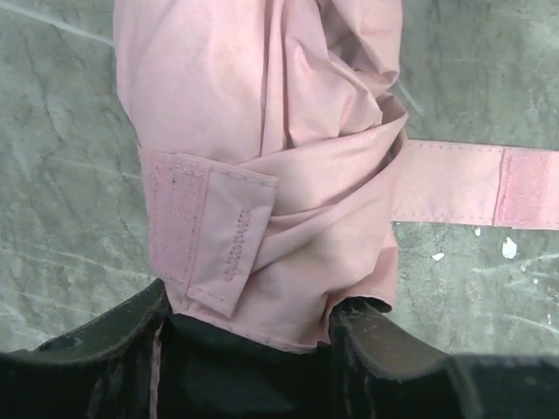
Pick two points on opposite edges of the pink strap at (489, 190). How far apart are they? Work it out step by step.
Real size ≈ 3.0 cm
Opposite edges: (487, 224), (492, 146)
Apparent size = √((492 − 487)² + (224 − 146)²) = 78 px
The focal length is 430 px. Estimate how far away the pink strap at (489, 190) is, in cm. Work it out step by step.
Distance = focal length × real size ÷ apparent size = 430 × 3.0 ÷ 78 = 16.5 cm
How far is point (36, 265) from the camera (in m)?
0.151
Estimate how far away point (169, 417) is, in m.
0.103
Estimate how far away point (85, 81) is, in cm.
14.1
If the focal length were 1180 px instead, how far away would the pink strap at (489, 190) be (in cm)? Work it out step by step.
Distance = focal length × real size ÷ apparent size = 1180 × 3.0 ÷ 78 = 45.4 cm
